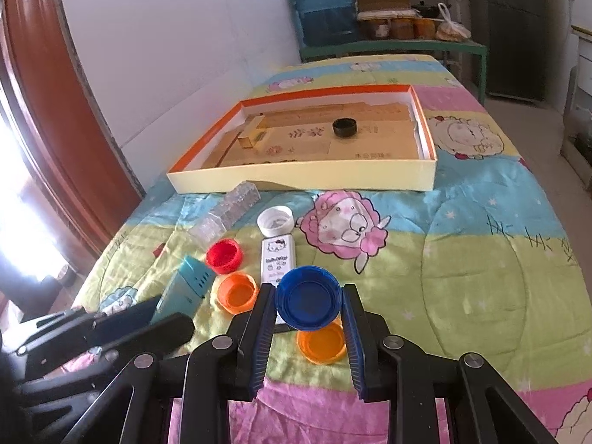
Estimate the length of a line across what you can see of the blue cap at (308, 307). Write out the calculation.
Real size ~ 3.0 cm
Endpoints: (308, 266), (308, 331)
Apparent size = 331 - 266 = 65 px
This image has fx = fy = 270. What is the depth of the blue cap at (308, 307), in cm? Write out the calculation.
Distance from the camera = focal length * real size / apparent size = 270 * 3.0 / 65 = 12.5 cm
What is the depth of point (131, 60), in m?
0.279
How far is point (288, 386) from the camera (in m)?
0.136
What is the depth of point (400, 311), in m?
0.158
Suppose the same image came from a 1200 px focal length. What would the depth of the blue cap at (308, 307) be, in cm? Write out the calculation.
Distance from the camera = focal length * real size / apparent size = 1200 * 3.0 / 65 = 55.4 cm
